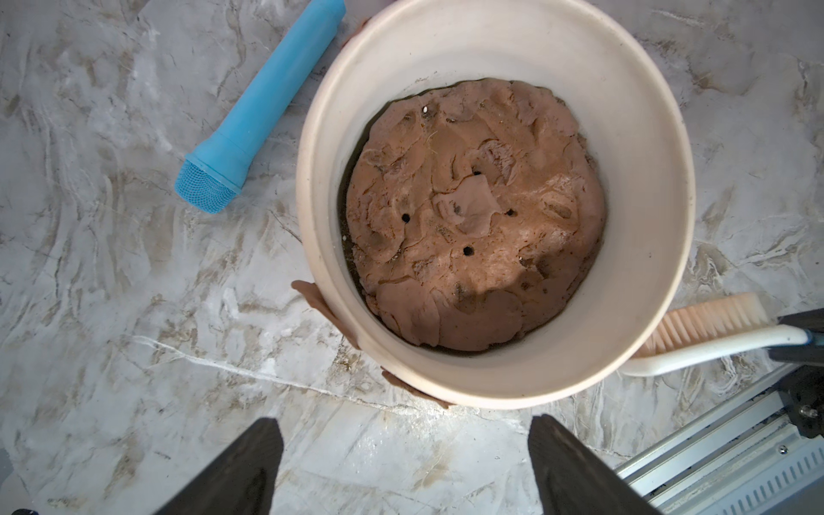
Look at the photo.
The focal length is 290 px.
how do i move the hand so it points straight at the brown soil mound at pixel (472, 213), left/right and up/down
(in cm) A rough figure will do.
right by 5 cm / up by 3 cm
Does the robot need to move its hand up or down, as its camera sees things, to point at the blue toy microphone at pixel (259, 112)?
up
Lateral offset direction of the blue toy microphone at pixel (259, 112) relative to the TCP: left or right?
left
what's the forward distance to the brown soil mound at pixel (472, 213) from the fingertips along the gripper's axis
(in cm) A rough figure will do.
13 cm
right of the claw: the ceramic pot at pixel (646, 133)? True or false?
true
How far forward until the jaws are level with the blue toy microphone at pixel (259, 112) (cm)? A rough figure will do.
24 cm
End effector frame, image vertical: up or down toward the ceramic pot at pixel (646, 133)?
up
